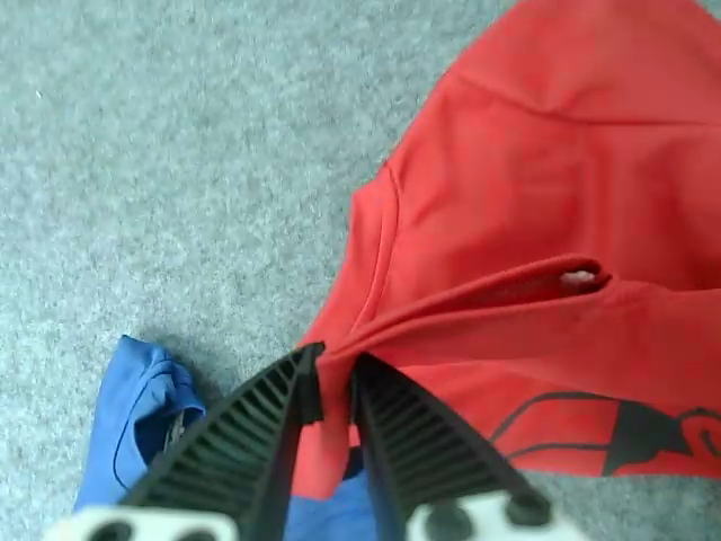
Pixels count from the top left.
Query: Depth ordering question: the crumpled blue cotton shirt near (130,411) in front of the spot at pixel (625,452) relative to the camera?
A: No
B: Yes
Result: A
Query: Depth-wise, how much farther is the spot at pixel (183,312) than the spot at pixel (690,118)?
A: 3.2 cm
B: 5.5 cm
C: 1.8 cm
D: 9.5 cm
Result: D
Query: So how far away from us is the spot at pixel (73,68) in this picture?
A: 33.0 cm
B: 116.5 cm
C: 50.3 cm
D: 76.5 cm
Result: A
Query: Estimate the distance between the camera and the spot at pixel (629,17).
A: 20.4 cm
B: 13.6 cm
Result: A
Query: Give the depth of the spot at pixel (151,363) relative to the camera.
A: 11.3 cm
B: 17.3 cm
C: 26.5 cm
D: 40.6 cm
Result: C
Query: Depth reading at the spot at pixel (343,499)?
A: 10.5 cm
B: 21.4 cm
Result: B
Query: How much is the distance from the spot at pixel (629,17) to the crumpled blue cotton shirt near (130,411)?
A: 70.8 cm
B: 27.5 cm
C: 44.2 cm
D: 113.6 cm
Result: B
